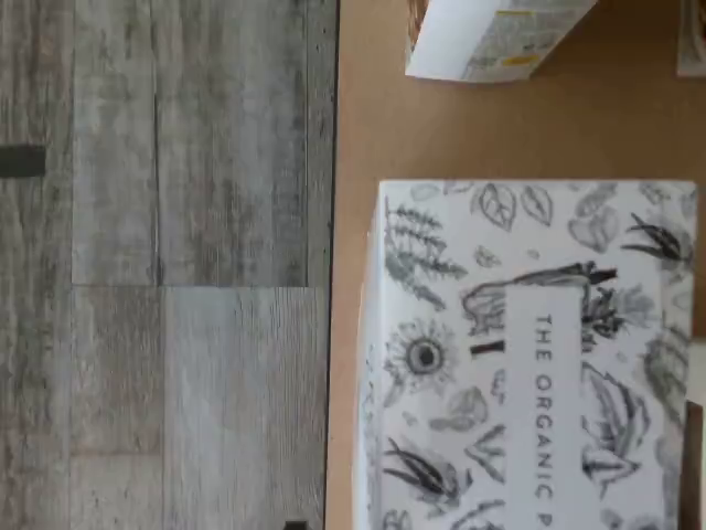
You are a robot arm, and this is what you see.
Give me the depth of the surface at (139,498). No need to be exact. 0.39m
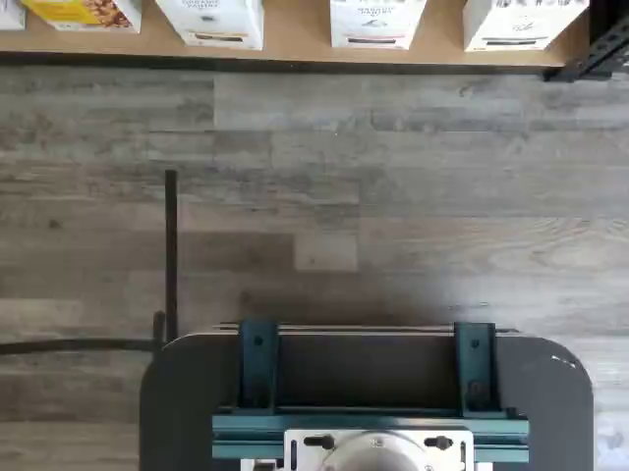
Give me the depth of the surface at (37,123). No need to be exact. 1.01m
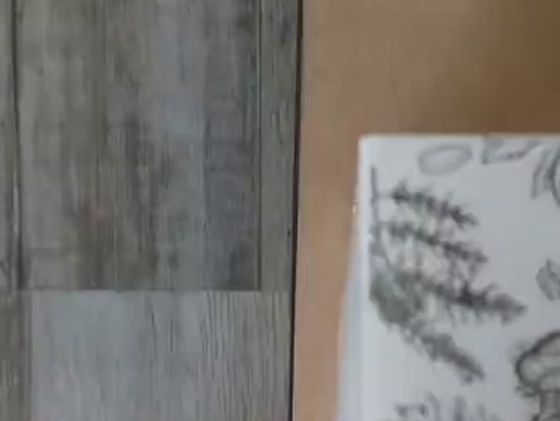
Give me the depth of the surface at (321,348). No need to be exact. 0.29m
